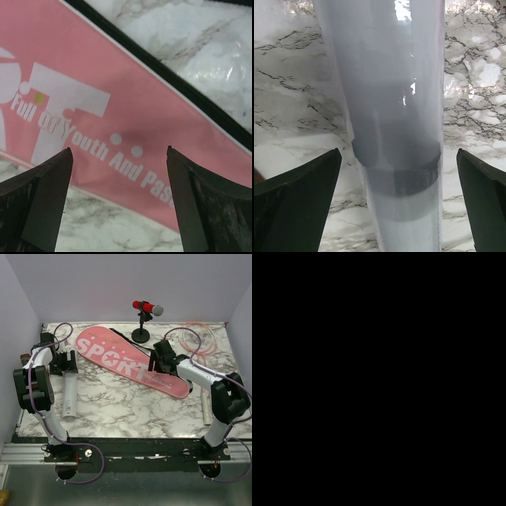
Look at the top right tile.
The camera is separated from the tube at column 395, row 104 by 4.5 in.
